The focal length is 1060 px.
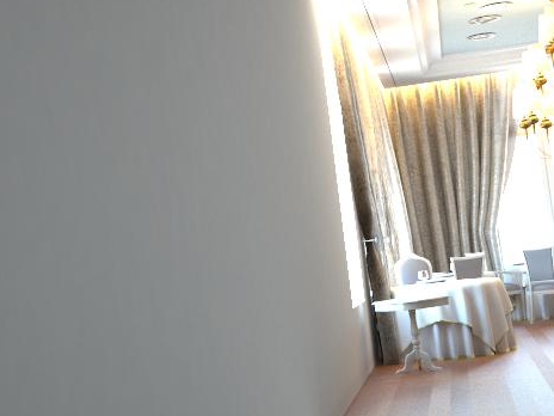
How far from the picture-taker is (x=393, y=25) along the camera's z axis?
13.3 meters

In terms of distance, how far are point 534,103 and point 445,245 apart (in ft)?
19.2

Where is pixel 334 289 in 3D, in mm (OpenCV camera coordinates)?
(505, 721, 9459)

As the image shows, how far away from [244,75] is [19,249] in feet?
12.2

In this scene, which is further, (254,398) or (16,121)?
(254,398)

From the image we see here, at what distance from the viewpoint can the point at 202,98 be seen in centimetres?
506

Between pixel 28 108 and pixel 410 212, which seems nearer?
pixel 28 108

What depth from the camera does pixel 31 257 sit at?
2764mm

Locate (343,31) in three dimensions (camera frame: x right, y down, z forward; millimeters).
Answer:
(771, -2064, 12448)

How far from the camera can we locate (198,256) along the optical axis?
4.60 meters

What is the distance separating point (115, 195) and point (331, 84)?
895 cm

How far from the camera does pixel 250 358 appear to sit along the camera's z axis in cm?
543

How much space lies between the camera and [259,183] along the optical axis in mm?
6341

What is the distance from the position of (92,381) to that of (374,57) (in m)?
12.7

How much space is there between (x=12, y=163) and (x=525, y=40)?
1517cm

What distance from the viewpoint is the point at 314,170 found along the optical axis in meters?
9.09

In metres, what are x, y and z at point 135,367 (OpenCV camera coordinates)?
(-0.47, 0.53, 3.54)

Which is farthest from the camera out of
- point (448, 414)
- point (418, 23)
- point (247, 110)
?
point (418, 23)

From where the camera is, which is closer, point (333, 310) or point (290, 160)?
point (290, 160)

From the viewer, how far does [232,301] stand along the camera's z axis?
5.17 m

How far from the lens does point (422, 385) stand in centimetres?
1029

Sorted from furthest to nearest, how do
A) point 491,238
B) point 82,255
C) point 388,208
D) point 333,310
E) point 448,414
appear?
point 491,238 → point 388,208 → point 333,310 → point 448,414 → point 82,255

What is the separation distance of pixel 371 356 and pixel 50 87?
9521 millimetres
